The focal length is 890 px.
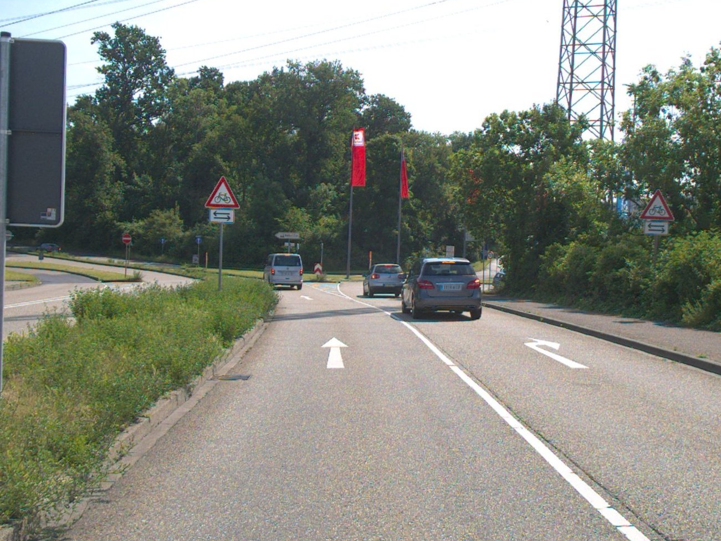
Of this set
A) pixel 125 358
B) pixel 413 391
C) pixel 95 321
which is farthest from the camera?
pixel 95 321

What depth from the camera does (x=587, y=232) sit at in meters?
35.1

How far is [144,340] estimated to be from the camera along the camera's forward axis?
11.8 meters

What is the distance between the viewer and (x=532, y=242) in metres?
38.0

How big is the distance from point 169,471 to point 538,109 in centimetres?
3665

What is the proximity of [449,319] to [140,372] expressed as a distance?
1664cm

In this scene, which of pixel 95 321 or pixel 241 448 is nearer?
pixel 241 448

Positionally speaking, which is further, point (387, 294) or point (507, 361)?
point (387, 294)

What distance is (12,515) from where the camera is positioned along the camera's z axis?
4190 millimetres

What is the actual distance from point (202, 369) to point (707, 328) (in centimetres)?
1264

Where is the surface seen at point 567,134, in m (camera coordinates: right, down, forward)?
(9.08, -5.67, 39.19)

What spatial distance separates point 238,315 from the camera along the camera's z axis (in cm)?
1713

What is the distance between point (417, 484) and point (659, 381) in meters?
6.36

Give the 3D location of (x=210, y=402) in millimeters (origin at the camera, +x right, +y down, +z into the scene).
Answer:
(-1727, 1450, 10354)

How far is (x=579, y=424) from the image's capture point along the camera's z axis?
873 cm

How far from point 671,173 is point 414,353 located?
1459 cm

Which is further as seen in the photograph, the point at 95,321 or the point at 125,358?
the point at 95,321

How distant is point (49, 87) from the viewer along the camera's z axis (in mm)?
6611

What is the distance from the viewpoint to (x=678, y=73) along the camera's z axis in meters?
30.9

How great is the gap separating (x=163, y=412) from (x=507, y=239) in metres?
33.8

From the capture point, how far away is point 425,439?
809 cm

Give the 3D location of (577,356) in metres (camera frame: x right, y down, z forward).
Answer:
(3.60, 1.36, 14.84)

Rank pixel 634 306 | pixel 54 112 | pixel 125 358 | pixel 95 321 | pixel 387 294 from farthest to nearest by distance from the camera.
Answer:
pixel 387 294, pixel 634 306, pixel 95 321, pixel 125 358, pixel 54 112
